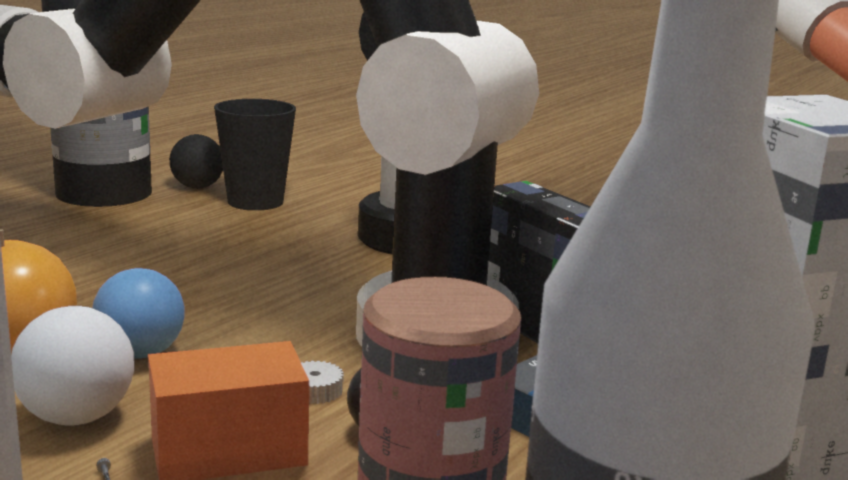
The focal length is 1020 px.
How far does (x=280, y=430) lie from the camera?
53.0cm

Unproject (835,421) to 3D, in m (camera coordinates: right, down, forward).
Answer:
(0.189, 0.083, 0.469)

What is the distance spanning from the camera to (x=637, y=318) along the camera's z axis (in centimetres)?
26.3

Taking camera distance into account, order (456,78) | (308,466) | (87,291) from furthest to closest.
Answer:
1. (87,291)
2. (456,78)
3. (308,466)

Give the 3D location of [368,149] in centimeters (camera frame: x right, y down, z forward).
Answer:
(-6.4, -10.4, 117.4)

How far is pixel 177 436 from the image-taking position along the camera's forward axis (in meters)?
0.512

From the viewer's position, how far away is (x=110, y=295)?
62.3 cm

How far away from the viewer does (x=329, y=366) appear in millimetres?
627

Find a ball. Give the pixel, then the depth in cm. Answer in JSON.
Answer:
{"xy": [72, 365], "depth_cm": 53.5}

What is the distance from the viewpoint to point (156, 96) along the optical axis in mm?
804

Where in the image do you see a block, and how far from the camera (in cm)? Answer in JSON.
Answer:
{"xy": [228, 411], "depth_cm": 51.7}

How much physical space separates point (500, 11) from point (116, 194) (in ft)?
5.630

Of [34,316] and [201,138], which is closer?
[34,316]

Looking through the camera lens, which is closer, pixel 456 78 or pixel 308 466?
pixel 308 466

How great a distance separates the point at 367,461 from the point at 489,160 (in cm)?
22.7

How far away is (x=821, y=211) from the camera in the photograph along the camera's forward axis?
42.3cm

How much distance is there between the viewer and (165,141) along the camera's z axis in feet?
3.810

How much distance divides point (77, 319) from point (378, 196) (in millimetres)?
377

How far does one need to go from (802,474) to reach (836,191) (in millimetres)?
138
